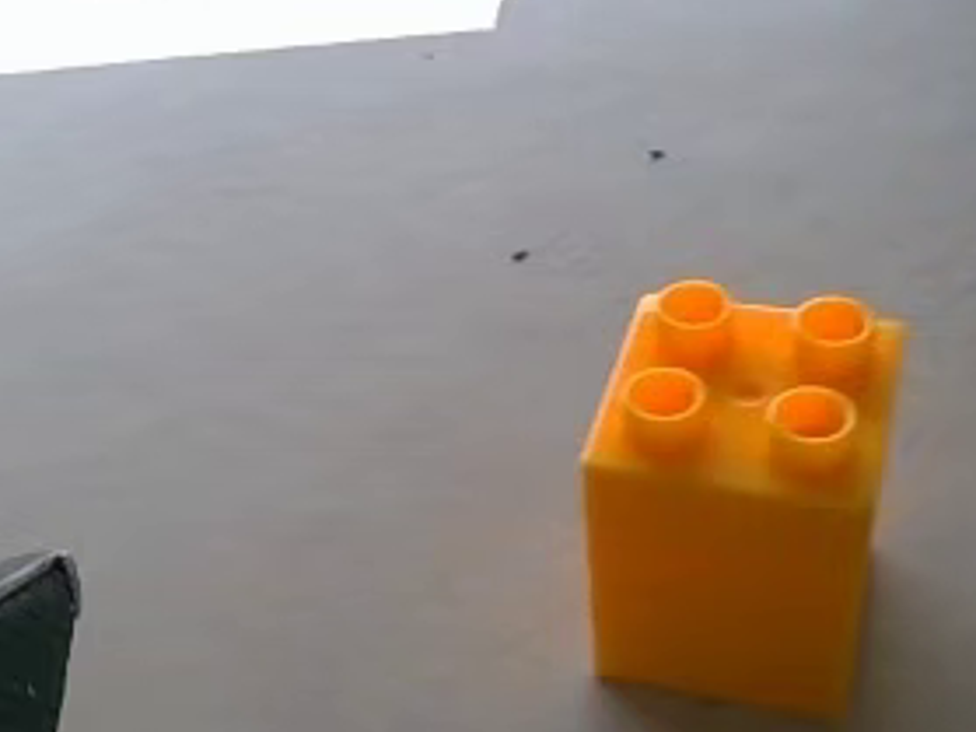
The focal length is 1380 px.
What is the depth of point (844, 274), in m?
0.208
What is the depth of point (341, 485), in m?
0.186
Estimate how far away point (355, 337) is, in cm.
21.0
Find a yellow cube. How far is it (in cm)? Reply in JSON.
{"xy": [739, 499], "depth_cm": 13.6}
